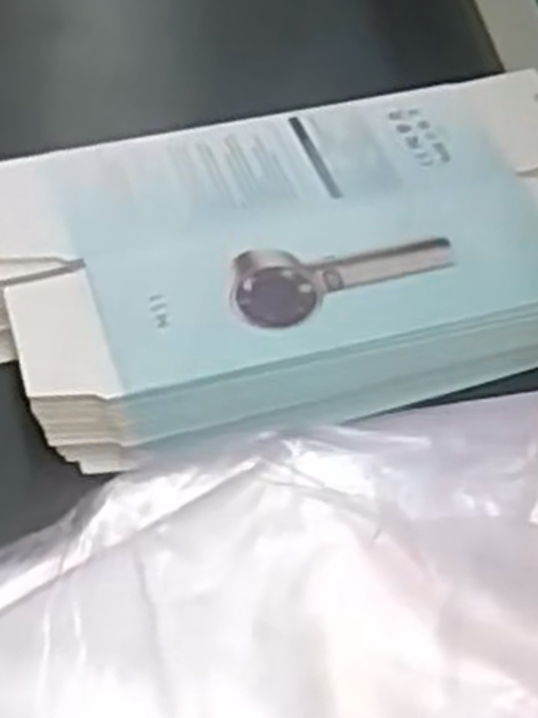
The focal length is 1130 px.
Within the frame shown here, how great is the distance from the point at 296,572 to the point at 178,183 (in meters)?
0.16

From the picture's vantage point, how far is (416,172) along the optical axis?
0.41 m

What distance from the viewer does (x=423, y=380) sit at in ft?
1.25

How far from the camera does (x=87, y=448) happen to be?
35.6 cm

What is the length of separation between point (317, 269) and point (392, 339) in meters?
0.04

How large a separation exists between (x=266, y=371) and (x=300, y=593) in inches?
3.29

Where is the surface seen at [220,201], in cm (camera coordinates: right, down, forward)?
(-1.7, -5.5, 39.5)

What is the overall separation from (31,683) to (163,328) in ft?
0.39

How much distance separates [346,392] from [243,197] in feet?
0.27

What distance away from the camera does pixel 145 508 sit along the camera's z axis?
12.37 inches

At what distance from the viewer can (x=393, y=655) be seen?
0.952ft

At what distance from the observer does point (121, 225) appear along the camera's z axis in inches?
15.14

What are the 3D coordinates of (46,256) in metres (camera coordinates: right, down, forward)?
(-0.074, -0.034, 0.376)

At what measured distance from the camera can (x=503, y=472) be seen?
0.32 m

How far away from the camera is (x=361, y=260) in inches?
15.14

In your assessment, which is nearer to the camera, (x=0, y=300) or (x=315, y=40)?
(x=0, y=300)

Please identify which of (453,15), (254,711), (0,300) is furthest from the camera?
(453,15)

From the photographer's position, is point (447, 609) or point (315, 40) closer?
point (447, 609)

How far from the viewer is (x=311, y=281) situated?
0.38 metres

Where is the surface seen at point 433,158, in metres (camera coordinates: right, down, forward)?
(0.062, -0.075, 0.420)

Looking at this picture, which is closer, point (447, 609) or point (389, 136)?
point (447, 609)

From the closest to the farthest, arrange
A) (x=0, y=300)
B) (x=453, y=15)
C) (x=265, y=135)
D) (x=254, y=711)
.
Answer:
(x=254, y=711)
(x=0, y=300)
(x=265, y=135)
(x=453, y=15)

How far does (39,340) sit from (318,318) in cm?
9.0
